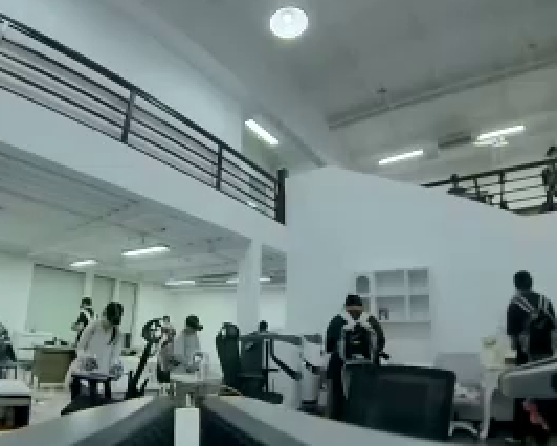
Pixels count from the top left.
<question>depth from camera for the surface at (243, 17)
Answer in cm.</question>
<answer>about 483.2 cm</answer>
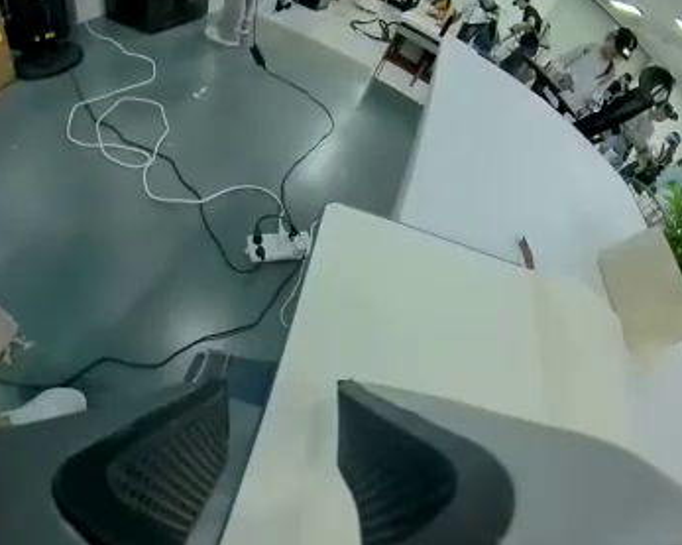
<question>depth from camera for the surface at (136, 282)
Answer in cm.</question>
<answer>about 73.8 cm</answer>
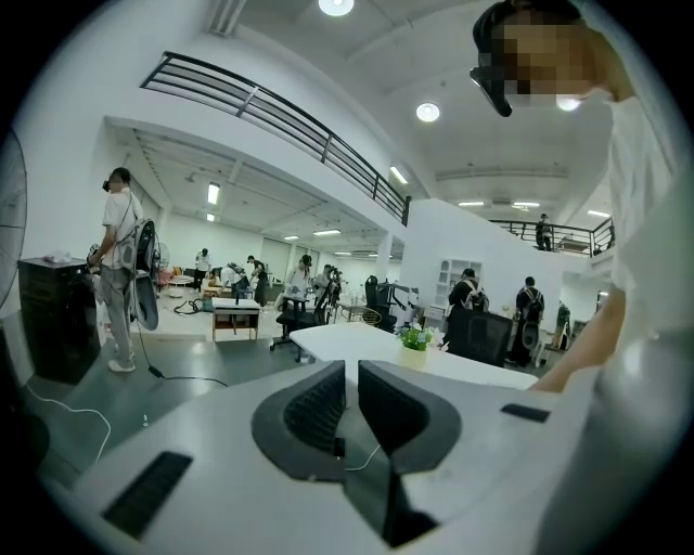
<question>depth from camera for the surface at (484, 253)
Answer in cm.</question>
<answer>about 300.0 cm</answer>
